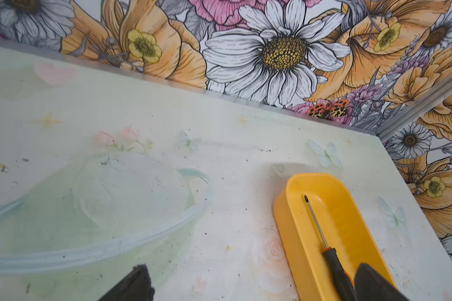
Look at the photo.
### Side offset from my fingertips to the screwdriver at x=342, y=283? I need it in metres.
Right 0.149 m.

